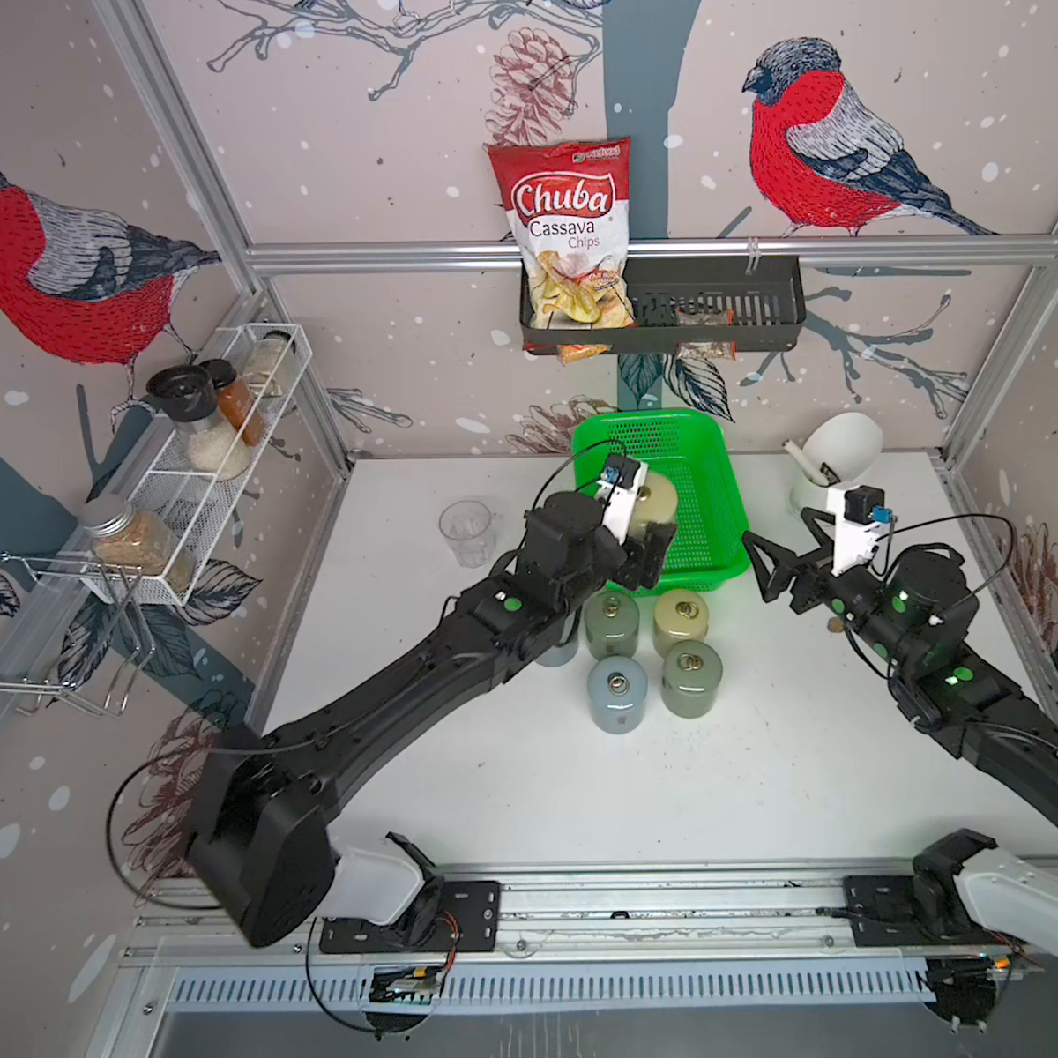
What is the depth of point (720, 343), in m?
0.91
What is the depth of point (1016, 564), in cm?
109.7
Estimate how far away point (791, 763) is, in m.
0.86
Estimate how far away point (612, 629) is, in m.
0.90
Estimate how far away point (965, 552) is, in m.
1.09
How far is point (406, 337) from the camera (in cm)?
108.6
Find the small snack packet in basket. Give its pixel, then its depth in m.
(703, 348), 0.905 m
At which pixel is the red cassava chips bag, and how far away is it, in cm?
(570, 217), 83.4 cm
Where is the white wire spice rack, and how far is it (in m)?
(180, 495), 0.761 m
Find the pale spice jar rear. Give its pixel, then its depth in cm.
(271, 361), 86.1 cm
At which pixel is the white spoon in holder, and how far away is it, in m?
(789, 445), 1.040 m
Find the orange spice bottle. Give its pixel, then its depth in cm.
(236, 401), 76.6 cm
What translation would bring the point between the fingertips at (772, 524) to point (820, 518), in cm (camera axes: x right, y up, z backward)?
5.5, 0.6, -0.1
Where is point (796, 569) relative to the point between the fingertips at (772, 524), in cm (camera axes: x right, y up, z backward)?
0.3, -4.5, 8.6
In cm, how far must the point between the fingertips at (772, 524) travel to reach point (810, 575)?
10.9
